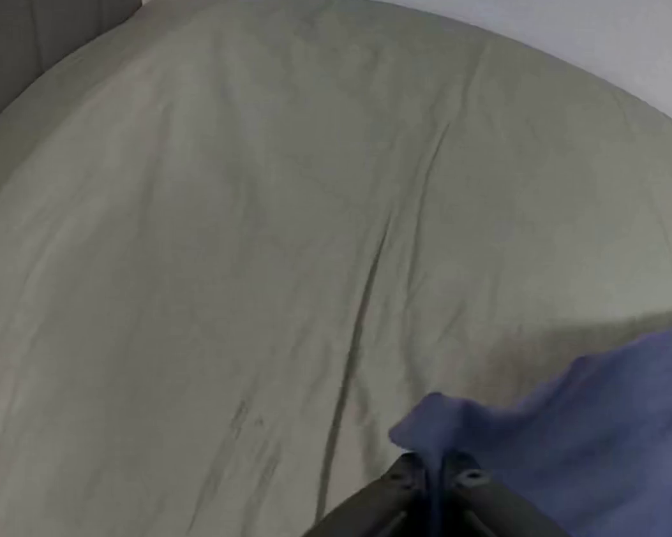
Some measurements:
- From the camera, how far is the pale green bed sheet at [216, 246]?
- 8.9 inches.
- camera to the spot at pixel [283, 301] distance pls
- Looks like 8.1 inches.
